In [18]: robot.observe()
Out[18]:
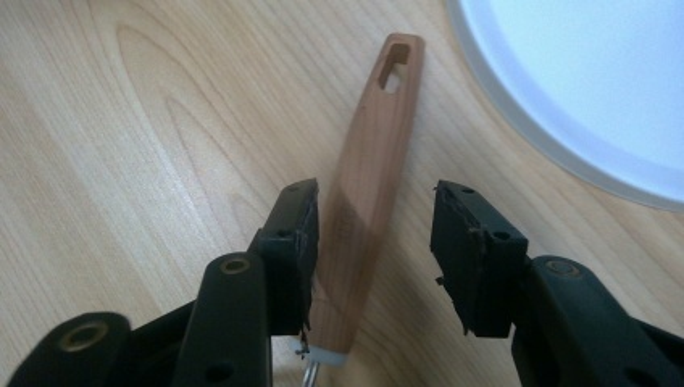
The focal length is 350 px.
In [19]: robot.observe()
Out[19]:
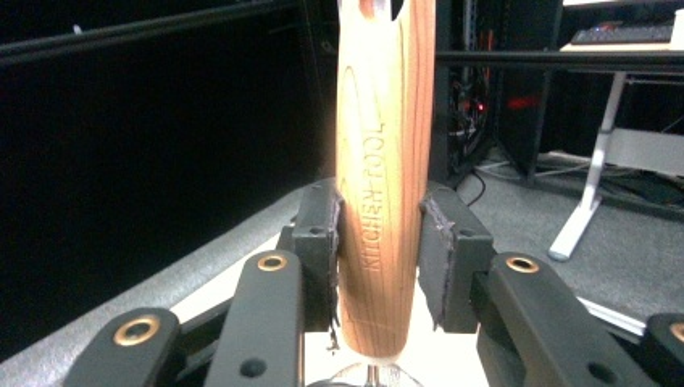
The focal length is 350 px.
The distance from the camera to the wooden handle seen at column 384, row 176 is 90 millimeters.
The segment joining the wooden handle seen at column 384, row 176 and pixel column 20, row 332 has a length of 1349 millimeters.
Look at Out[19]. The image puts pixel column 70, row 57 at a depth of 868 millimeters.
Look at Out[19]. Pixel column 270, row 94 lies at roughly 1311 millimeters from the camera.
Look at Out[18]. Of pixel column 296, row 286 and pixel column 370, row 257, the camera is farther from pixel column 370, row 257.
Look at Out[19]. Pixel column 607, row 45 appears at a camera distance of 955 millimeters.
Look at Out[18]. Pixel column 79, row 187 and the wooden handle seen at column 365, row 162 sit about 114 millimeters from each other.
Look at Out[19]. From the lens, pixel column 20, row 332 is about 990 millimeters away.
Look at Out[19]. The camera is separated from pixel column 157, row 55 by 1001 millimeters.
